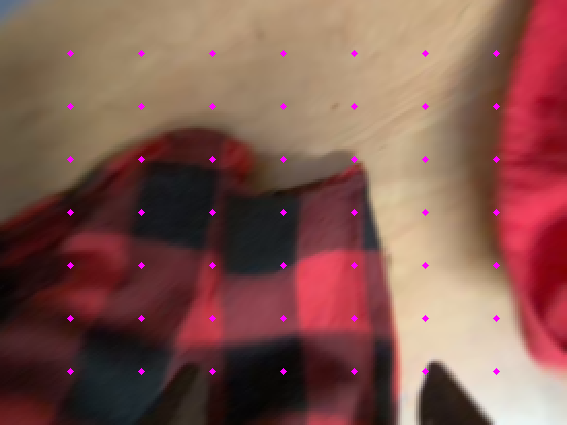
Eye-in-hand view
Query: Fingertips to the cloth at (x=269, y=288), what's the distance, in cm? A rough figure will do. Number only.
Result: 7
